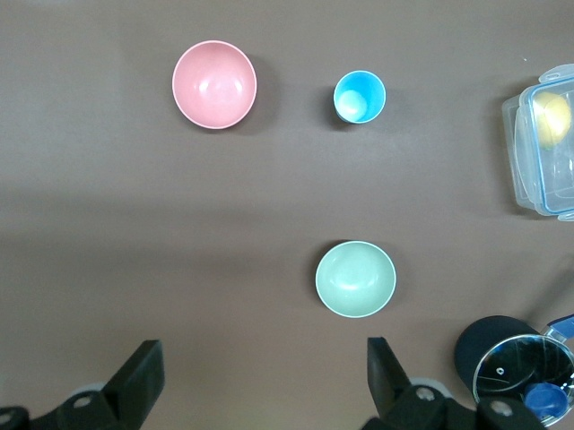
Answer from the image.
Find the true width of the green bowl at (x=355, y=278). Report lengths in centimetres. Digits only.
13.9
